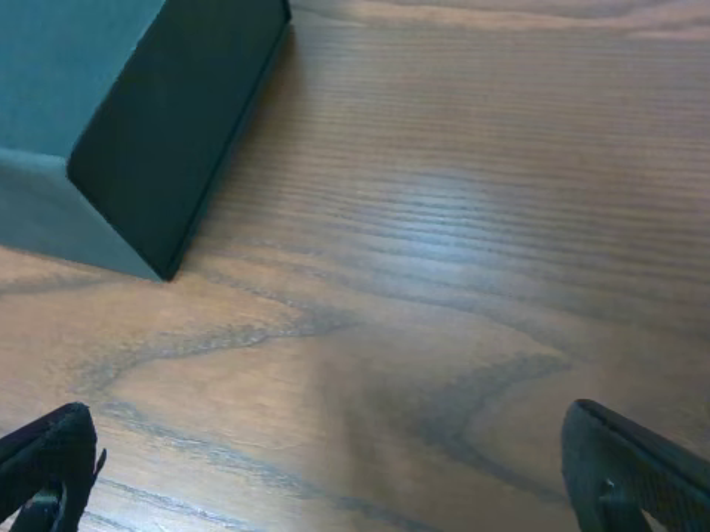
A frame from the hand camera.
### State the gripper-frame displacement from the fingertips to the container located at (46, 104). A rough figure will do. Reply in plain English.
91mm to the left, 54mm up and 91mm forward to reach the container located at (46, 104).

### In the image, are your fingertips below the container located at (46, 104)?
Yes.

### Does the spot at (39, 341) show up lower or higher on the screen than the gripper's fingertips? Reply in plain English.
In the image, the spot at (39, 341) appears higher than the gripper's fingertips.

